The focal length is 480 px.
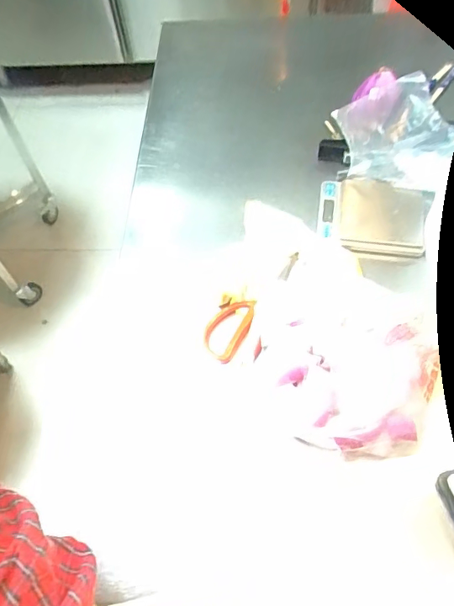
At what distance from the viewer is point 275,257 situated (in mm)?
588

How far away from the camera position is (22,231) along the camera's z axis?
170.2 centimetres

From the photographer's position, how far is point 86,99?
7.260ft

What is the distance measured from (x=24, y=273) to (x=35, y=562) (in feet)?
5.325

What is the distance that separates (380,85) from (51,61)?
183.4cm

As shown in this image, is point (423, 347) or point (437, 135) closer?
point (423, 347)

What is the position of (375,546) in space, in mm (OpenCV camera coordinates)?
(380, 623, 1237)

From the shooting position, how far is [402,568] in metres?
1.155

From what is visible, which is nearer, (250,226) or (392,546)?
(250,226)

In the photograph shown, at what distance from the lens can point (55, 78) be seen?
2162 millimetres

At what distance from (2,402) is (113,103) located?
134.3 centimetres

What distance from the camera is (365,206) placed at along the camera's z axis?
1.983 ft

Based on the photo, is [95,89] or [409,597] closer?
[409,597]

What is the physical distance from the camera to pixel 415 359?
0.463m

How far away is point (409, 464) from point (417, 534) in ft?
0.540

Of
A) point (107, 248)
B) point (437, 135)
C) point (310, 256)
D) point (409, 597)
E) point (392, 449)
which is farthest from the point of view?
point (107, 248)

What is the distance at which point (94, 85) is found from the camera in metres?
2.174

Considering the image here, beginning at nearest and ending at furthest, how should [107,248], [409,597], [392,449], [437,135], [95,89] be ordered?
[392,449]
[437,135]
[409,597]
[107,248]
[95,89]

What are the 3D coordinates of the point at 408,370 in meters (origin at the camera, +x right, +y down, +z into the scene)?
(0.170, 0.064, 0.455)

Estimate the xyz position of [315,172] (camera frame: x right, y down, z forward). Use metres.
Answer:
(0.130, -0.191, 0.708)

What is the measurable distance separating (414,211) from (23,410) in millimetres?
1339

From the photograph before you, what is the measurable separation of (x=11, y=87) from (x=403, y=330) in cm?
237.4

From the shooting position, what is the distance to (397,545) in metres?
1.200
